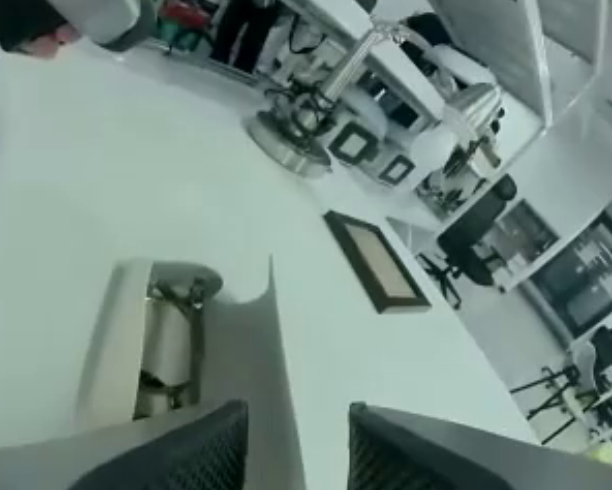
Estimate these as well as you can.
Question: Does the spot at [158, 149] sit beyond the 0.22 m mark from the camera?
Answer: yes

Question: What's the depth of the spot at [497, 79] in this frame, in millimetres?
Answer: 1334 mm

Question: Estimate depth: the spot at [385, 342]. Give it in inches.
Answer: 11.3 in

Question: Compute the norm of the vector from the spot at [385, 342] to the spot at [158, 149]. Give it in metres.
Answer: 0.288 m

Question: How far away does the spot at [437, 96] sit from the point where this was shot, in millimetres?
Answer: 779 mm

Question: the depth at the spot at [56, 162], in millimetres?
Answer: 189 mm

